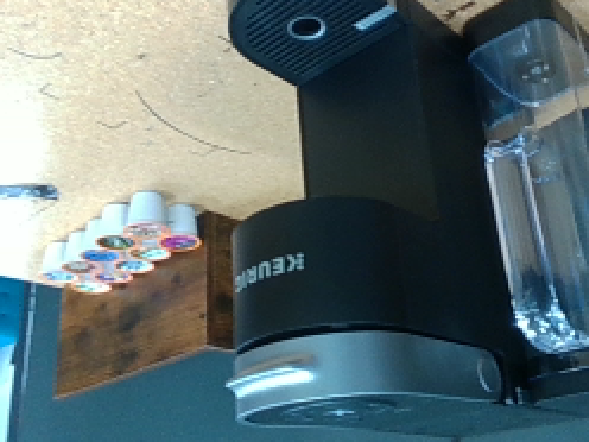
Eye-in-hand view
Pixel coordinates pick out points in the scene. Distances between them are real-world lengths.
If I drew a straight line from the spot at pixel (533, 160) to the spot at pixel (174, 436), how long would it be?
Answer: approx 29.5 in
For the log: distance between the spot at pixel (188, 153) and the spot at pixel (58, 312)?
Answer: Somewhere around 27.4 in.
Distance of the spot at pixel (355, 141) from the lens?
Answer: Somewhere near 21.5 in.
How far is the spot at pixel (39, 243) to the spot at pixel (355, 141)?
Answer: About 23.0 in.
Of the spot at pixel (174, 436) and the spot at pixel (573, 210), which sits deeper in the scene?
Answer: My answer is the spot at pixel (174, 436).
